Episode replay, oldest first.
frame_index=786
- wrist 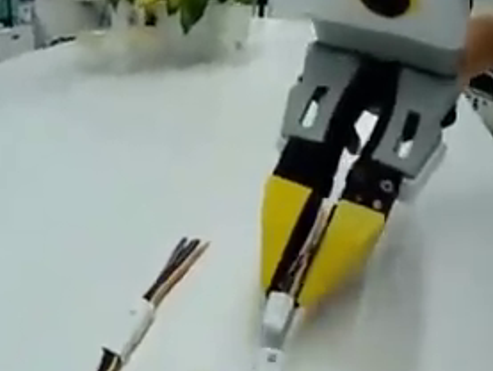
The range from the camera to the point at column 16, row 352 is 14.9 centimeters.
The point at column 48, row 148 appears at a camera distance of 35.6 centimeters.
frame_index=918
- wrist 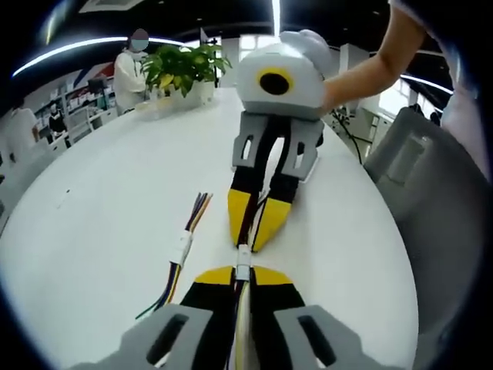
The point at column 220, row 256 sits 13.3 centimeters from the camera.
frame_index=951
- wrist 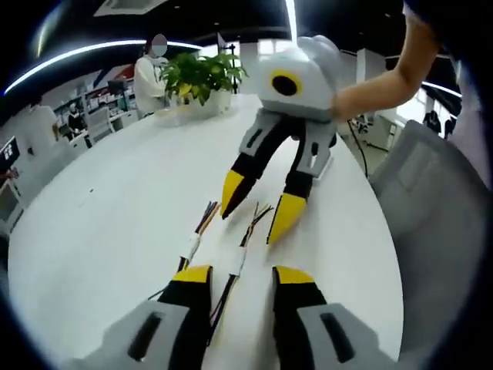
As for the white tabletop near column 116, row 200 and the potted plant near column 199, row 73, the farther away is the potted plant.
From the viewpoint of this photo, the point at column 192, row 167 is 31.2 centimeters away.
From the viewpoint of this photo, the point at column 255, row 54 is 395.0 centimeters away.
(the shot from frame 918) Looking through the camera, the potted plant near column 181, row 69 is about 44.9 centimeters away.
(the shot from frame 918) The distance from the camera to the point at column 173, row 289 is 10.5 centimeters.
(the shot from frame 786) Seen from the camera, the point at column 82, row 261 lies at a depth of 21.2 centimeters.
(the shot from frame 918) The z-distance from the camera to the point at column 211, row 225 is 16.0 centimeters.
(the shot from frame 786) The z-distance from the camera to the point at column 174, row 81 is 58.7 centimeters.
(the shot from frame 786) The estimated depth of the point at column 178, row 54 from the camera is 68.1 centimeters.
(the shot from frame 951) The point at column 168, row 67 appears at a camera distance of 49.3 centimeters.
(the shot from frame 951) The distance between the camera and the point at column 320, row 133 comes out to 13.8 centimeters.
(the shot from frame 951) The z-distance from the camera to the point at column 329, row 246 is 16.4 centimeters.
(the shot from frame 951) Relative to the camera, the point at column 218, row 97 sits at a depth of 59.2 centimeters.
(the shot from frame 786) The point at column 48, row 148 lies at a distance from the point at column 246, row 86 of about 31.4 centimeters.
